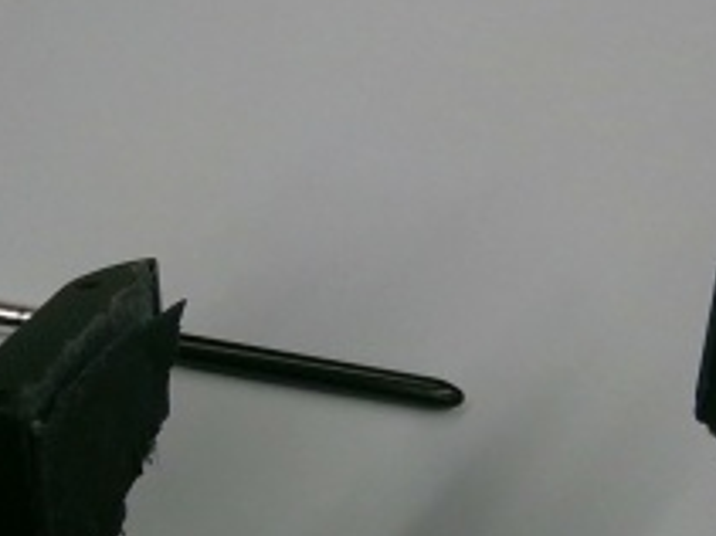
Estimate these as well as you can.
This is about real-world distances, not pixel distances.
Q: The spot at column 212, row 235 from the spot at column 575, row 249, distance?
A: 10.4 cm
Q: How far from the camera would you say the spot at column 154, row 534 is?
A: 16.4 cm
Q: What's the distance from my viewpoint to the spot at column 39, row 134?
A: 23.0 cm
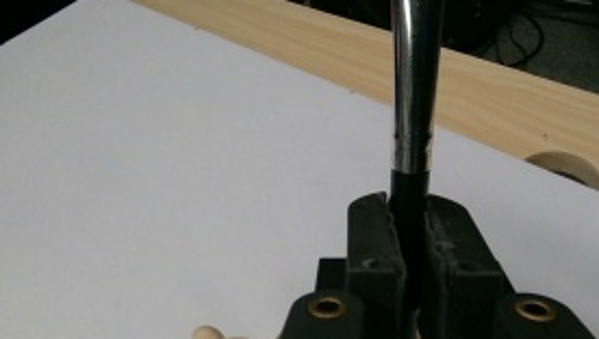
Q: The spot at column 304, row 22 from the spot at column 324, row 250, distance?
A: 28.3 cm
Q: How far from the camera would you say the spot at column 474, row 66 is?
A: 36.1 cm
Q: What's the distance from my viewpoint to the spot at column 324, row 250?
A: 25.4 cm
